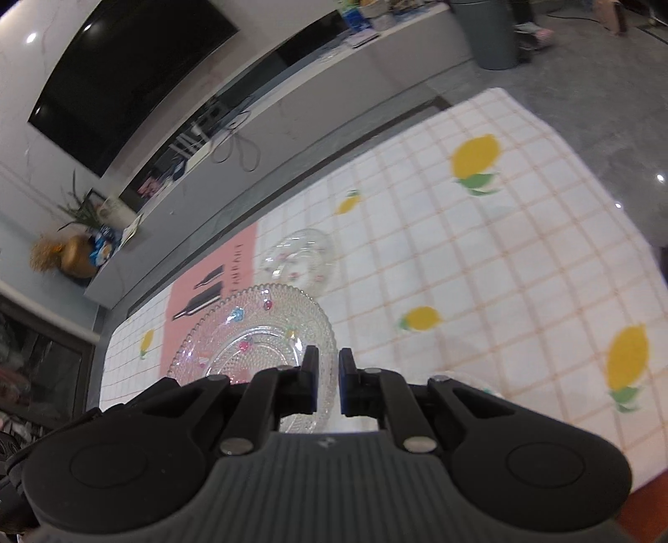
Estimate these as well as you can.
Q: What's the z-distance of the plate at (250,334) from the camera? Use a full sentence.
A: Looking through the camera, the plate at (250,334) is about 190 millimetres away.
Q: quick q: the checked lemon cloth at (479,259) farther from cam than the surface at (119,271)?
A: No.
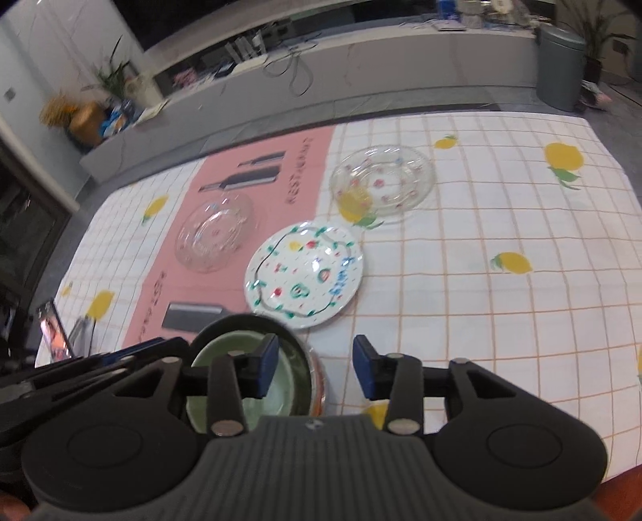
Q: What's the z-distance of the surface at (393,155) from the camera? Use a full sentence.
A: Looking through the camera, the surface at (393,155) is about 430 millimetres away.
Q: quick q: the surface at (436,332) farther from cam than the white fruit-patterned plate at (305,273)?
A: No.
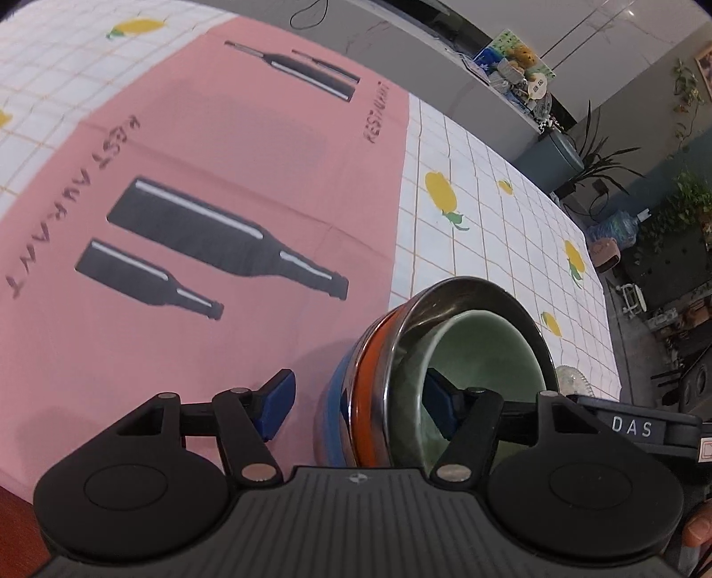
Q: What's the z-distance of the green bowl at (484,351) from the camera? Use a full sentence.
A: Looking through the camera, the green bowl at (484,351) is about 162 millimetres away.
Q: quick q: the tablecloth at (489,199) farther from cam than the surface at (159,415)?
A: Yes.
